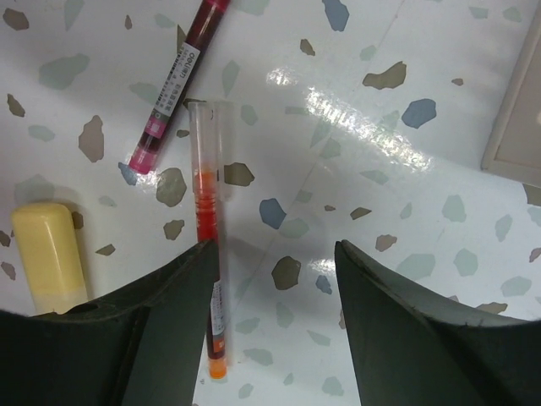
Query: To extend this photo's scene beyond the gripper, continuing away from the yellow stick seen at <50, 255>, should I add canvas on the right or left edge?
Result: Right
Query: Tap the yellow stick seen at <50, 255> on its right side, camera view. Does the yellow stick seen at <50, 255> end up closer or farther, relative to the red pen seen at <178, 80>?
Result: Farther
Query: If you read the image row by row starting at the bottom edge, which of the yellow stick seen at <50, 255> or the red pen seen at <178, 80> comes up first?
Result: The yellow stick
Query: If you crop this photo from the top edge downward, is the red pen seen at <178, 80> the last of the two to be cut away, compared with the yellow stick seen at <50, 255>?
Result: No
